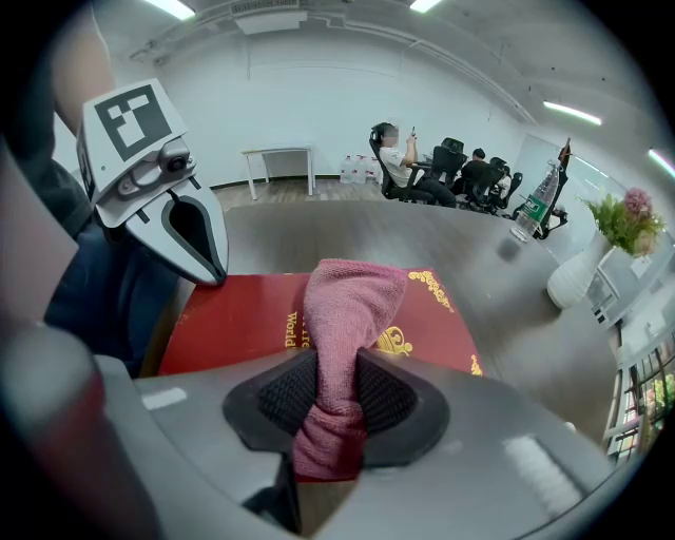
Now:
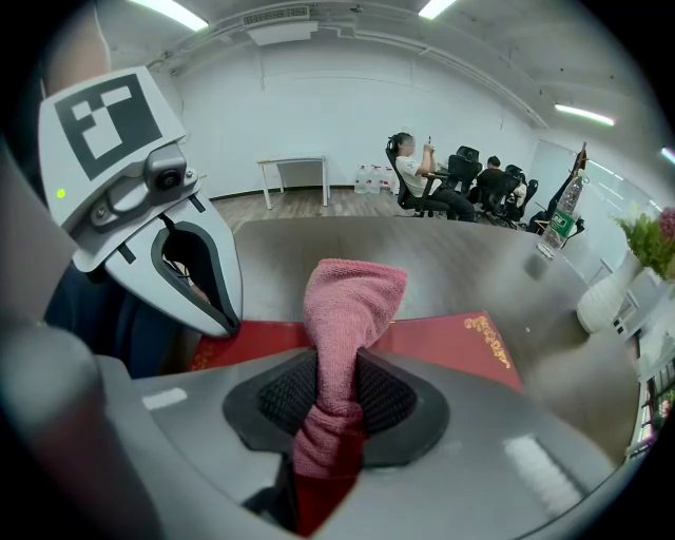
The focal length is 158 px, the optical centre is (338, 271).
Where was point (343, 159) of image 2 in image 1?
[328, 149]
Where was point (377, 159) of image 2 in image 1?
[362, 150]
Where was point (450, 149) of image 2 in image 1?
[434, 140]
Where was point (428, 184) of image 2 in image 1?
[413, 174]
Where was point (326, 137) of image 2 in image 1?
[312, 127]
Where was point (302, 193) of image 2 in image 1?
[287, 183]
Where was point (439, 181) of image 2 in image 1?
[422, 172]
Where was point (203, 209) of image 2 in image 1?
[199, 187]
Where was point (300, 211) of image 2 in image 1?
[285, 200]
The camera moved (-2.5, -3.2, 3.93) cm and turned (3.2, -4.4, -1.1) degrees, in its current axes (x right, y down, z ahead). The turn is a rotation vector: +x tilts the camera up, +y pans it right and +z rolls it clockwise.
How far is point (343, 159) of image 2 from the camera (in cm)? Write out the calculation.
Same point in image 1: (328, 149)
Lens distortion: too large to triangulate
Depth ≈ 251.1 cm
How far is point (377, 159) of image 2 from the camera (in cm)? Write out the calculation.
Same point in image 1: (362, 150)
Lens distortion: too large to triangulate
Depth ≈ 250.1 cm
